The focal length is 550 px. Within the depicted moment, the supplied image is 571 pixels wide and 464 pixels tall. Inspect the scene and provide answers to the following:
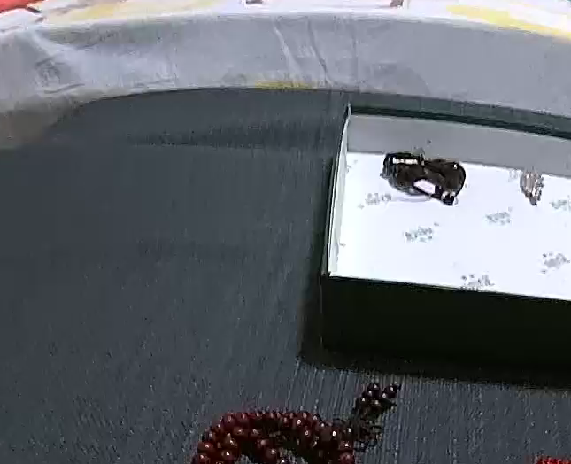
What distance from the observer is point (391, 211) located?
309mm

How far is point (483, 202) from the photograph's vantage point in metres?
0.322

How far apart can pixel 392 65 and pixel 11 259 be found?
0.448 metres

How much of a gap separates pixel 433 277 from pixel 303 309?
6.7cm

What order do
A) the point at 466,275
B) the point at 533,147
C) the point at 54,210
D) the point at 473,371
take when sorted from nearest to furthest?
1. the point at 473,371
2. the point at 466,275
3. the point at 54,210
4. the point at 533,147

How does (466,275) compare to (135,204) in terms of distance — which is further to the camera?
(135,204)

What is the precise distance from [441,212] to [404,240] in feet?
0.142

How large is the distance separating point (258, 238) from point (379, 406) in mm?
125

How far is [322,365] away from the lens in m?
0.206

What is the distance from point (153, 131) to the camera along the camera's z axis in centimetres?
45.7

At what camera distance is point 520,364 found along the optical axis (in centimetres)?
20.1

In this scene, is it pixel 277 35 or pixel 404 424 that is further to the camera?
pixel 277 35

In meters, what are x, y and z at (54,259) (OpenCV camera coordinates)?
(-0.122, 0.011, 0.273)

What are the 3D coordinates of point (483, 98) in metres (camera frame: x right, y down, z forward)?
(0.216, -0.152, 0.562)

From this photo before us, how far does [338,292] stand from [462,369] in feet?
0.197

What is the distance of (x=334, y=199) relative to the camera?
264 mm

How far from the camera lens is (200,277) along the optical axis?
0.256 m

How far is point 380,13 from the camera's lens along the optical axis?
577 millimetres

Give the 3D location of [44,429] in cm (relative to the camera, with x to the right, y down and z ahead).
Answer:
(-8.8, 7.0, 17.6)

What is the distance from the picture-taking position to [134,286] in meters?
0.250

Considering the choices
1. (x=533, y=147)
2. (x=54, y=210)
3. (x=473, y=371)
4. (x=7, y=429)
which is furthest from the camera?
(x=533, y=147)

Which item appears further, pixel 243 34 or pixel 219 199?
pixel 243 34

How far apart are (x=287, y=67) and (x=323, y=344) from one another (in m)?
0.449
